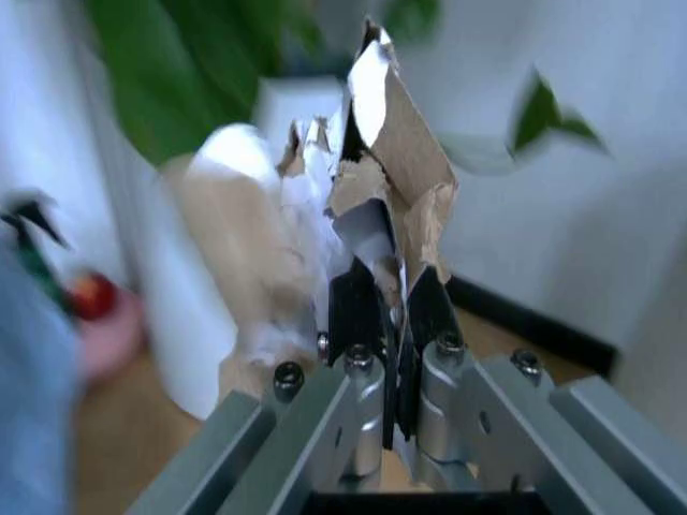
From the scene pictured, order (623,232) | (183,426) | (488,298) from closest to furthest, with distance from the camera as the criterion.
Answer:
(183,426) → (623,232) → (488,298)

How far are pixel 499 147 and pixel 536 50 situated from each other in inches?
5.49

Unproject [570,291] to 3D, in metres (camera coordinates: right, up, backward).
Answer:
(0.482, -0.049, -0.716)

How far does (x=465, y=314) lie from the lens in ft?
2.46

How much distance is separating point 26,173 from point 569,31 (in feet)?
3.15

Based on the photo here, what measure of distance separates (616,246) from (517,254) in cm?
17.1

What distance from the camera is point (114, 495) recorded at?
45.7 centimetres

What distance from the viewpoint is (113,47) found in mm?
254

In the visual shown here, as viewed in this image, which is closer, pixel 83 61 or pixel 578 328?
pixel 83 61

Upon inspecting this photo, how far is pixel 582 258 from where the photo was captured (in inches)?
26.97

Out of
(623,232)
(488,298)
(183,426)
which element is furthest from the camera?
(488,298)

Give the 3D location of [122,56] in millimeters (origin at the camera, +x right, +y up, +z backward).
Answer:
(-163, 114, -255)

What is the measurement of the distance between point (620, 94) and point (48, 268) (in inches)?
39.93

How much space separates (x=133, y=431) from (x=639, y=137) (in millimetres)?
899

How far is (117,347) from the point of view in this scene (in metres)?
0.61

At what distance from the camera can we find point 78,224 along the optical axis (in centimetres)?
64.9

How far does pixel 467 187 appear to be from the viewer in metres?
0.74

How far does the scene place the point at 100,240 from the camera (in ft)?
2.24

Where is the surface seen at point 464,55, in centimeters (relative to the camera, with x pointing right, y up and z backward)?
(24.1, 29.9, -66.7)

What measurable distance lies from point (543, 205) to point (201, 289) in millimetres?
646

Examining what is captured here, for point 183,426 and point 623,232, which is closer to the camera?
point 183,426

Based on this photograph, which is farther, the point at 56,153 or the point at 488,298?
the point at 488,298

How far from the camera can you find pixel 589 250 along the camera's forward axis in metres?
0.68
